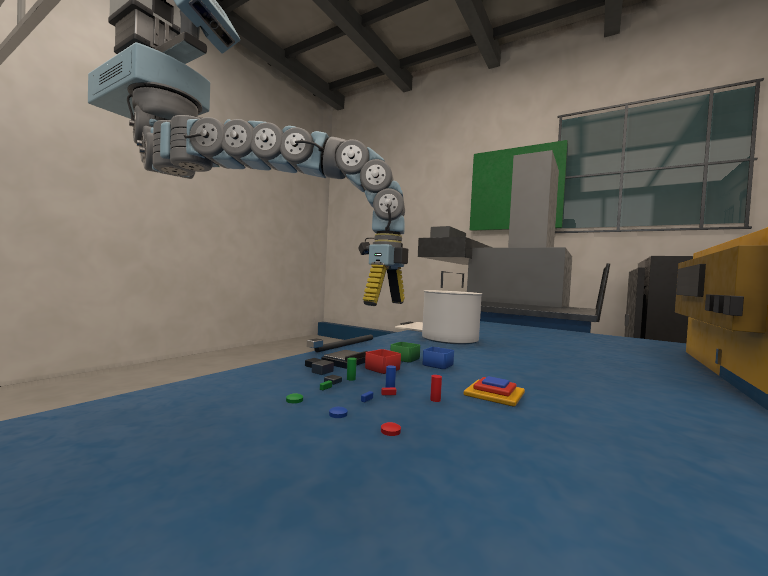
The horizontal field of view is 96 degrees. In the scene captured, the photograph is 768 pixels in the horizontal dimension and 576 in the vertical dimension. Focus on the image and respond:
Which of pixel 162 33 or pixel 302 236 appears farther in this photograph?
pixel 302 236

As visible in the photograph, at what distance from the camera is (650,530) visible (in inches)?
15.42

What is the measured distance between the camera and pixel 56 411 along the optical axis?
2.055 feet

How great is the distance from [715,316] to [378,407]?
1046 mm

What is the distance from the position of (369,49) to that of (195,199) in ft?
10.083

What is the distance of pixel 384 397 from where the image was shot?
78.3 cm

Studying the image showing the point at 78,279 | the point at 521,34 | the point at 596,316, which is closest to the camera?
the point at 596,316

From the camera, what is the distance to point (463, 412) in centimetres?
71.7

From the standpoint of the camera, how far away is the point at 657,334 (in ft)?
9.583

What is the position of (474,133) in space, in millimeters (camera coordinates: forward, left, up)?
(5060, -1333, 2275)

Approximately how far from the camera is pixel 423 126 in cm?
549.2

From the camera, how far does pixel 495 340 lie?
163.1 centimetres

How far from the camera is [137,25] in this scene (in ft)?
3.104

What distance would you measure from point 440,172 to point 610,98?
2.266 meters

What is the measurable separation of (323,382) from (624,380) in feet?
2.925

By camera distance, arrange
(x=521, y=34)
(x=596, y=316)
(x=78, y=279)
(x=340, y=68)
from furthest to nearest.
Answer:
(x=340, y=68)
(x=521, y=34)
(x=78, y=279)
(x=596, y=316)

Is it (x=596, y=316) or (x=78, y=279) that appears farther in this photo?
(x=78, y=279)

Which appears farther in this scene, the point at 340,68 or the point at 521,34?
the point at 340,68

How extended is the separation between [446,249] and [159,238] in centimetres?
348.1

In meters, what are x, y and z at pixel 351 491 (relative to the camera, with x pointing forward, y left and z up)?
(0.436, 0.041, -0.258)

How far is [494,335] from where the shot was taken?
1.784 metres

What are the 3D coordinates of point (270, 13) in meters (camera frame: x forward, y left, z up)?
(4.485, 1.482, 3.584)

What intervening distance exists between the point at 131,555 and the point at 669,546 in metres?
0.547
